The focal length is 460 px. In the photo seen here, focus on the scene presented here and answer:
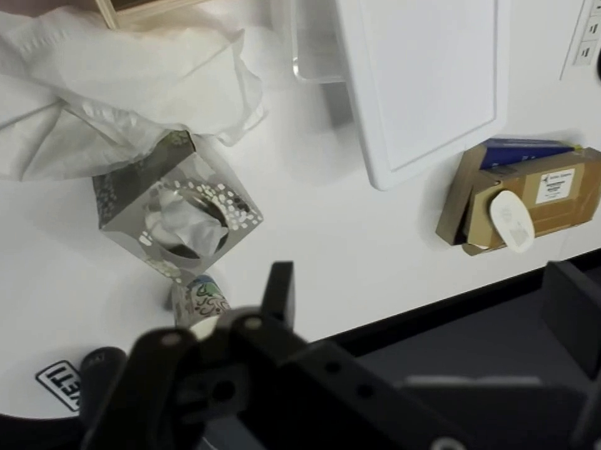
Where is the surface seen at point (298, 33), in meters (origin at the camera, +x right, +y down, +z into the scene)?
(-0.002, -0.179, 0.429)

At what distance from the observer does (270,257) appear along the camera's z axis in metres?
0.691

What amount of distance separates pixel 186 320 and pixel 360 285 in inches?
13.63

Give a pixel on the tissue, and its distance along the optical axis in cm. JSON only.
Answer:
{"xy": [193, 227], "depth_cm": 44.0}

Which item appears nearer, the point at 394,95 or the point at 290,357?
the point at 290,357

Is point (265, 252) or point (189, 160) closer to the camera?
point (189, 160)

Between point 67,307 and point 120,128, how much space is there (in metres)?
0.274

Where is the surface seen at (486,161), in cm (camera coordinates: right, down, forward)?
(29.8, -10.2, 72.0)

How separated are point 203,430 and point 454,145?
507 millimetres

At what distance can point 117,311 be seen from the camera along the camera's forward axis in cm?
62.8

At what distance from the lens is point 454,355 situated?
4.028 feet

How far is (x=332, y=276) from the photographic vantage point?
768 mm

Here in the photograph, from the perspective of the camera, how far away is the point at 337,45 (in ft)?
1.502

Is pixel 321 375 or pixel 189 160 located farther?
pixel 189 160

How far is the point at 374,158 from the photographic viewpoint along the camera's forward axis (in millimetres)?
501

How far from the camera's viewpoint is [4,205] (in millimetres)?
503

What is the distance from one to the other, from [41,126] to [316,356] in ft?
1.536

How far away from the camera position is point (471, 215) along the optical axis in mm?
707
